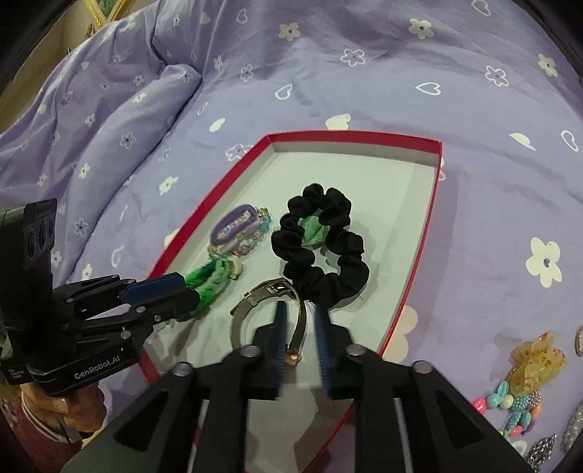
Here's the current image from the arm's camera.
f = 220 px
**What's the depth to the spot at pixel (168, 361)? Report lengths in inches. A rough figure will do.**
Roughly 6 inches from the viewpoint.

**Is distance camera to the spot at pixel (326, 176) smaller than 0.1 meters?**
No

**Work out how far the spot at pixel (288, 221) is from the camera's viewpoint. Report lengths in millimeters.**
Depth: 155 millimeters.

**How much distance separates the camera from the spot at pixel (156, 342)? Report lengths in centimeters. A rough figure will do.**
The depth is 17 centimeters.

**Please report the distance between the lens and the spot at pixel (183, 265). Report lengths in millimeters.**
It's about 218 millimeters away.

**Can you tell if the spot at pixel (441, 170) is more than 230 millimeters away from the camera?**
No

